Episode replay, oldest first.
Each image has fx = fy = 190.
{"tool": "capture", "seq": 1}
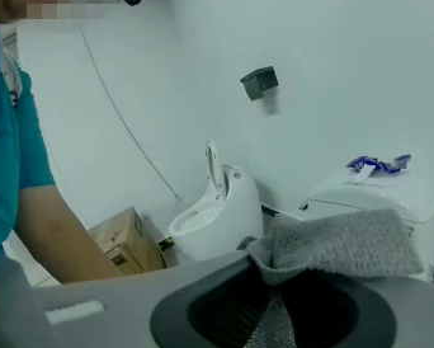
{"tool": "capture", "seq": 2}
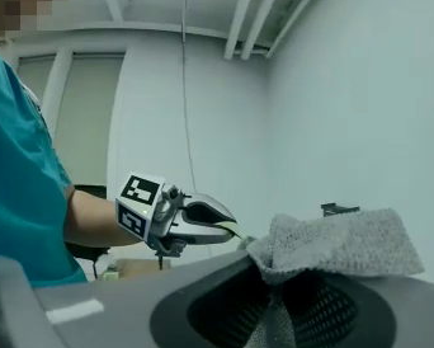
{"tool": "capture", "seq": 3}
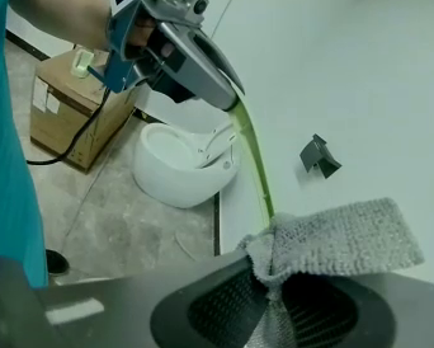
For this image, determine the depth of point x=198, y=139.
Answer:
Roughly 146.3 cm
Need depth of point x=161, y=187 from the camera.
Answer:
Roughly 132.2 cm
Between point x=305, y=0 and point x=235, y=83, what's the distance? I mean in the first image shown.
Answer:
Roughly 70.9 cm
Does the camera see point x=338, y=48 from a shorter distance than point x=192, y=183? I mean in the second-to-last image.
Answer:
Yes
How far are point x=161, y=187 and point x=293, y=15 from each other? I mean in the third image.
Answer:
Roughly 163.0 cm
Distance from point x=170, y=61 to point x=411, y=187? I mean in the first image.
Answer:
Roughly 206.6 cm
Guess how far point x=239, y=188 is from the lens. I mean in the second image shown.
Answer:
Roughly 184.8 cm
